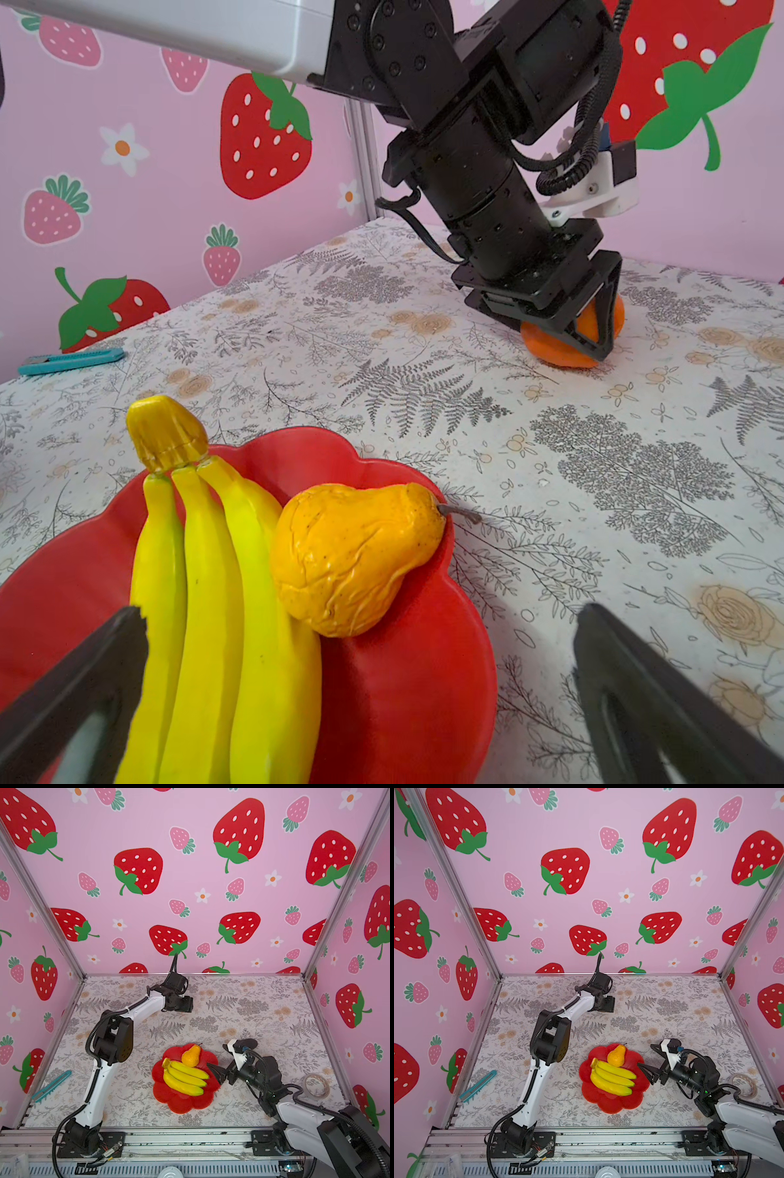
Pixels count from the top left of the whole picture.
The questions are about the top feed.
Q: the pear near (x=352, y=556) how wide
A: roughly 6.5 centimeters
